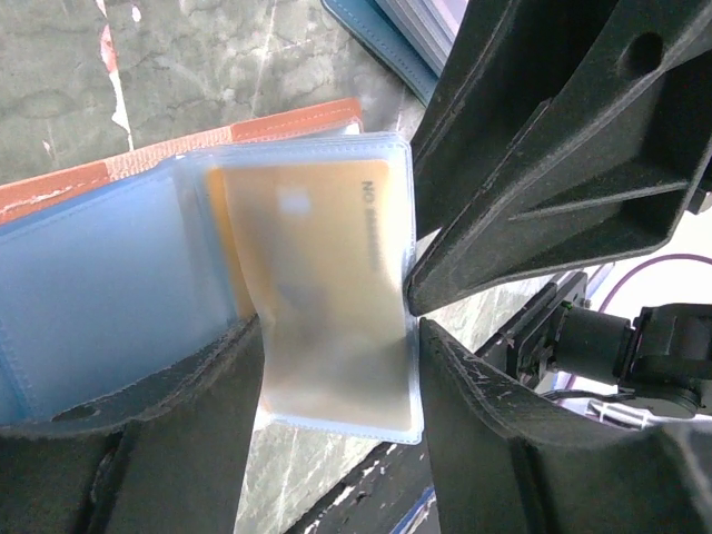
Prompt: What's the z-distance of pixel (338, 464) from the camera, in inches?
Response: About 8.8 in.

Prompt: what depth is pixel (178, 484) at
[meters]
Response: 0.078 m from the camera.

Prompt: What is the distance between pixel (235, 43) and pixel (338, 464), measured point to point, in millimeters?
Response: Somewhere around 181 mm.

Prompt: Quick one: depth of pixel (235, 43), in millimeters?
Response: 141 mm or so.

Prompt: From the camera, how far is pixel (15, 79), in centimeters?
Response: Close to 10.2 cm.

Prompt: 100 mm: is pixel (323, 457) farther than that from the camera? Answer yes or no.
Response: yes

